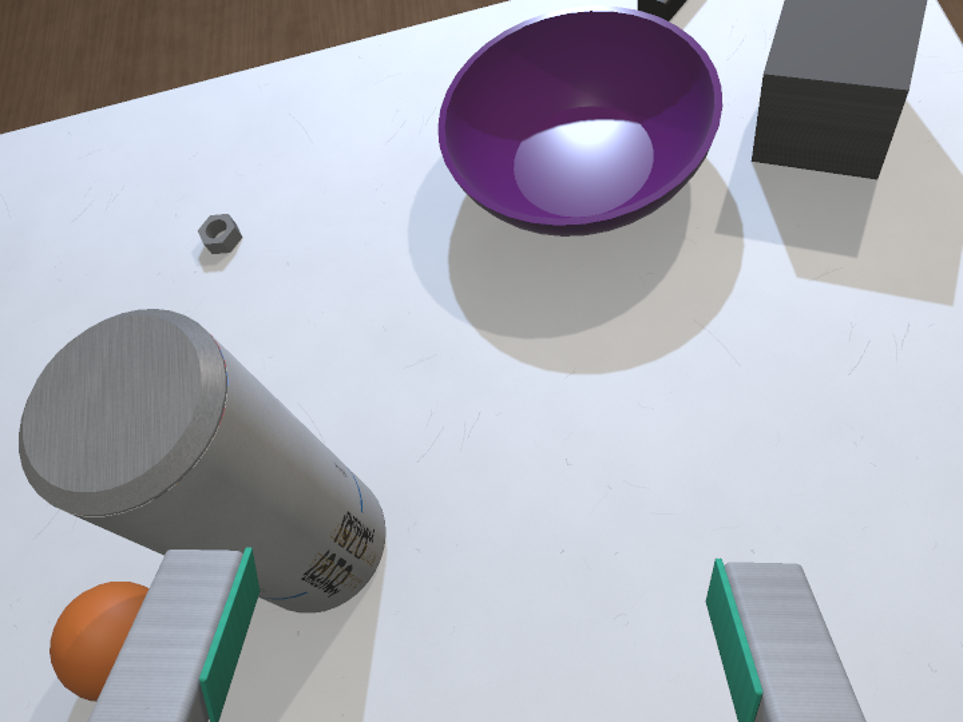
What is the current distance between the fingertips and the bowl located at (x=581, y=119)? around 28.1cm
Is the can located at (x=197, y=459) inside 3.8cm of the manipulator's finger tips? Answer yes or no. no
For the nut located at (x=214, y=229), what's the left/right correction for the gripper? left: 12.9cm
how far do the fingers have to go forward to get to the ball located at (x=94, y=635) around 8.5cm
